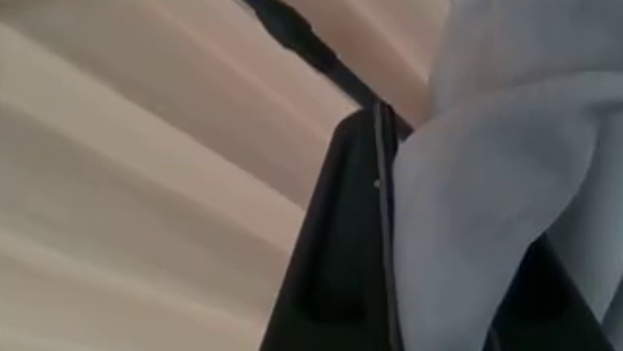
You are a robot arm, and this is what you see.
Next: point 254,283 or point 156,192, which is closer to the camera?
Options: point 254,283 | point 156,192
point 156,192
What depth would a depth sensor at the camera report for point 51,344?
Options: 108.2 cm | 539.8 cm | 184.9 cm | 315.9 cm
108.2 cm
How much distance lies between point 254,283 and point 51,344, point to point?
Options: 103.4 cm | 34.6 cm | 20.0 cm | 59.9 cm
34.6 cm
From where the camera sits, does point 141,90 lie nearer than point 168,281?
Options: No | Yes
Yes
Length of the straight line joining point 156,192 and point 141,90?
Options: 20.1 cm | 10.4 cm | 38.8 cm | 5.4 cm
20.1 cm
Is point 174,217 out past 200 cm from the camera?
Options: Yes | No
No
What depth would a depth sensor at the camera report for point 20,332?
Options: 104.0 cm | 155.9 cm | 350.3 cm | 233.7 cm
104.0 cm
